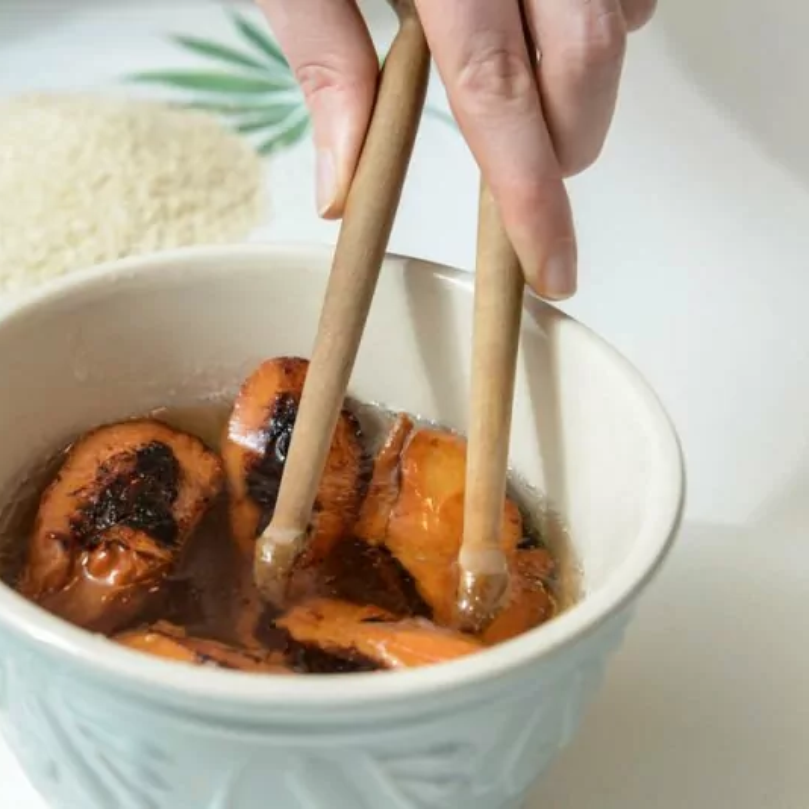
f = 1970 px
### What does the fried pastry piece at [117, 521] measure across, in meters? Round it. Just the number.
0.03

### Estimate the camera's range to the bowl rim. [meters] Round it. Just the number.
0.33

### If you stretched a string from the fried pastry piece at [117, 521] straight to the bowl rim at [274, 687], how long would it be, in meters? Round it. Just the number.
0.09

